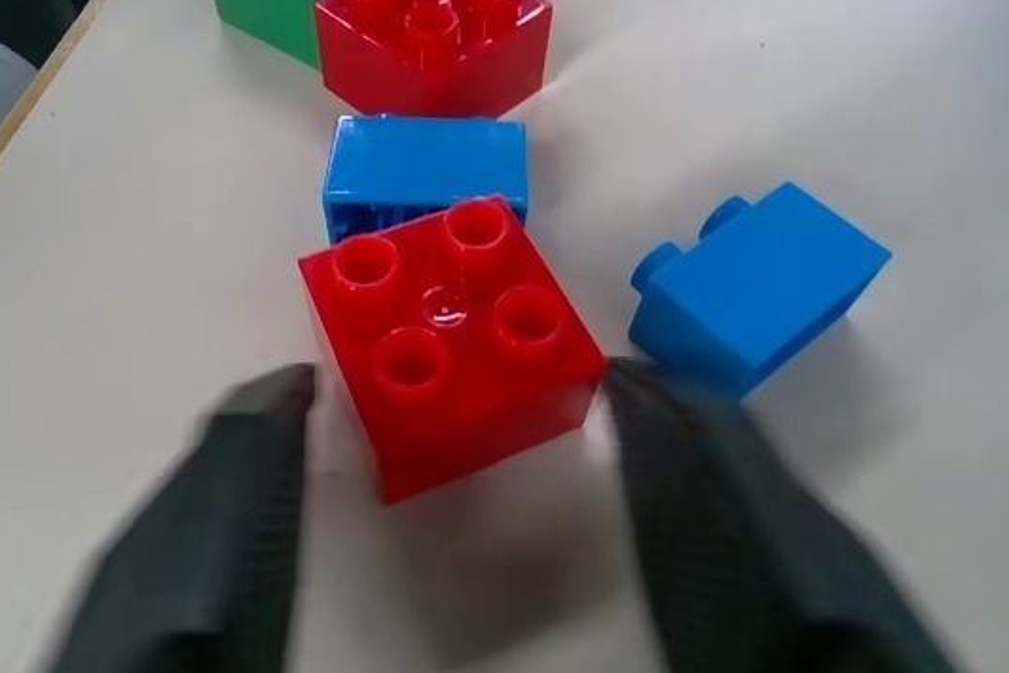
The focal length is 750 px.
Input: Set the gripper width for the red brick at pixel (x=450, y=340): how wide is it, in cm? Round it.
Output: 3
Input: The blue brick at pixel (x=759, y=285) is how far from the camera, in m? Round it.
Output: 0.10
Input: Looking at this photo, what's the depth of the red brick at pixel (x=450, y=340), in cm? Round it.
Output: 9
